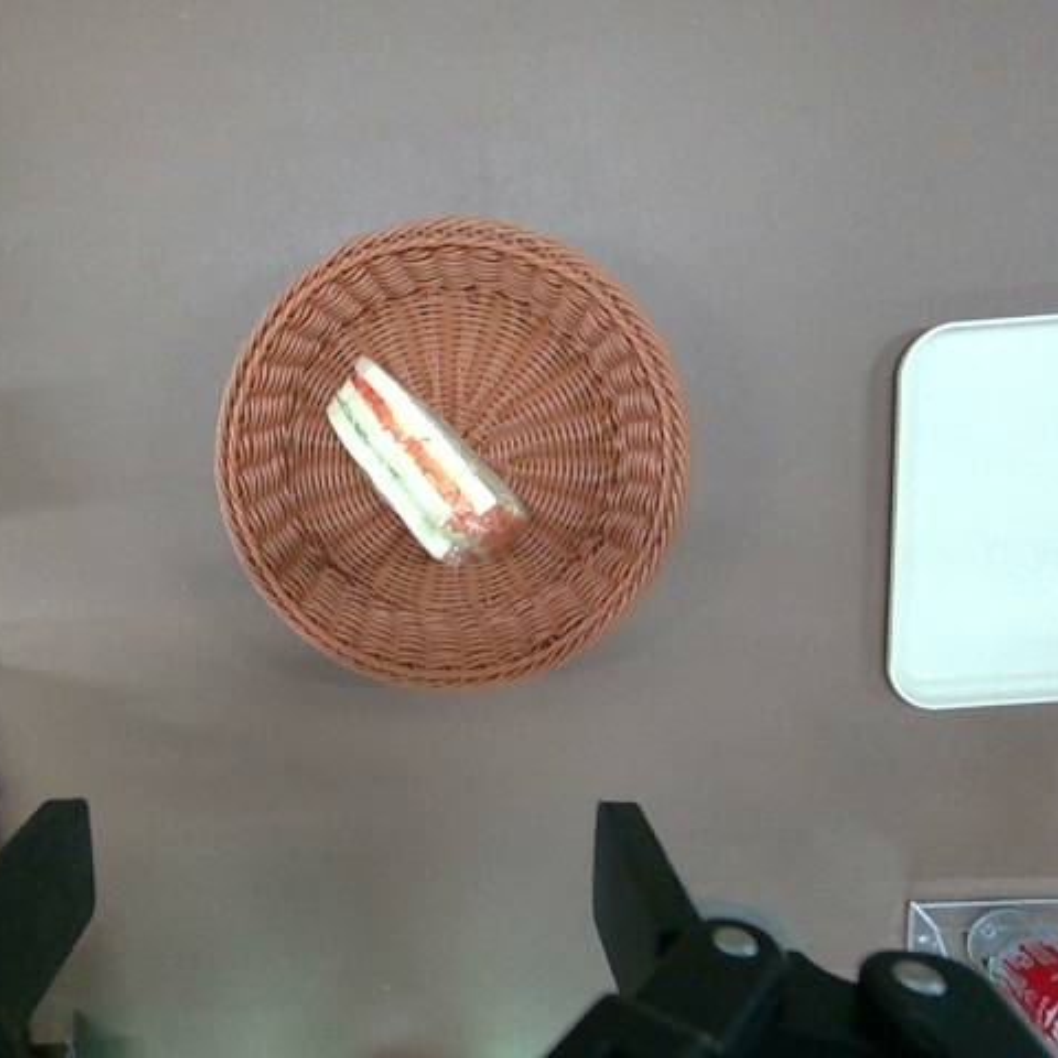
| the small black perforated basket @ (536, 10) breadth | not found |
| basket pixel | (585, 596) |
